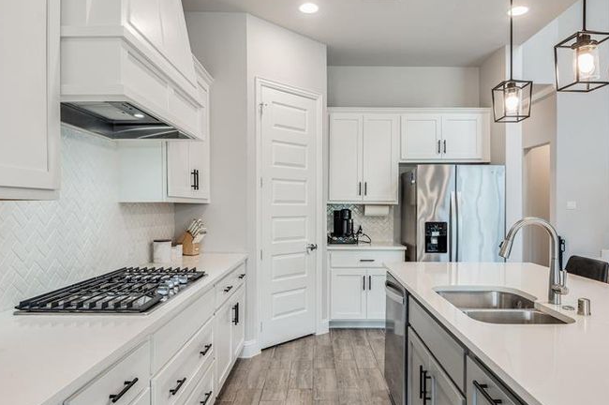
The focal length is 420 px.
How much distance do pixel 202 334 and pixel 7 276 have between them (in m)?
0.97

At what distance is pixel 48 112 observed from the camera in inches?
58.2

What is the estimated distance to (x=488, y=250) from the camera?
14.5 feet

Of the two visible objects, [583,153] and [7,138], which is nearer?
[7,138]

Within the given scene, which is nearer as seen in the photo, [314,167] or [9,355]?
[9,355]

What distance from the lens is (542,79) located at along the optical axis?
5.89 meters

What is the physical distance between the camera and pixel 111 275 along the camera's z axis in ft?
8.02

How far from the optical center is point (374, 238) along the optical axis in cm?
517

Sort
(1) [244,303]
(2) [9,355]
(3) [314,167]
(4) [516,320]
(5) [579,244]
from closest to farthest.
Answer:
(2) [9,355], (4) [516,320], (1) [244,303], (3) [314,167], (5) [579,244]

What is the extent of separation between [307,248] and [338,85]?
88.7 inches

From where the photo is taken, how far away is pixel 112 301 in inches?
67.9

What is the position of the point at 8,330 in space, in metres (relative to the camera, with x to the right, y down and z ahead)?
(-1.00, 0.44, 1.46)

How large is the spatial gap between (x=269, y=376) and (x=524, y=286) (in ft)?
6.69

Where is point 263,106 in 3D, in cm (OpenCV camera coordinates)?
(-37, -87, 396)

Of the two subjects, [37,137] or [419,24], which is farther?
[419,24]

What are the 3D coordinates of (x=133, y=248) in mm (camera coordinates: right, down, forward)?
(-1173, 325, 2956)

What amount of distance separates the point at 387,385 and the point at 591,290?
59.4 inches

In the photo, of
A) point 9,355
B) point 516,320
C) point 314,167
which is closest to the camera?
point 9,355

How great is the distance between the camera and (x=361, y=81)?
17.7 ft

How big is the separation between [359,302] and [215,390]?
230 cm

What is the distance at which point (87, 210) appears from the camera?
2.36 metres

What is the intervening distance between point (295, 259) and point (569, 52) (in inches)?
181

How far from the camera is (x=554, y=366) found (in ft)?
3.42
